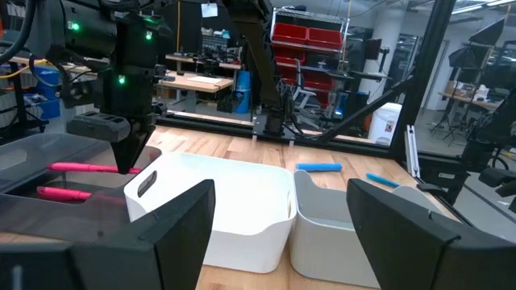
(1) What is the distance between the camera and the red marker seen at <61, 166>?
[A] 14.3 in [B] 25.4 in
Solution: A
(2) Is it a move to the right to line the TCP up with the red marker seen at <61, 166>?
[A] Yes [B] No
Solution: B
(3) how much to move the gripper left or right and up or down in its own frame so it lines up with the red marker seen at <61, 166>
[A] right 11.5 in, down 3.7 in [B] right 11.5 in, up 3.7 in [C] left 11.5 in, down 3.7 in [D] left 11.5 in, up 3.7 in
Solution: C
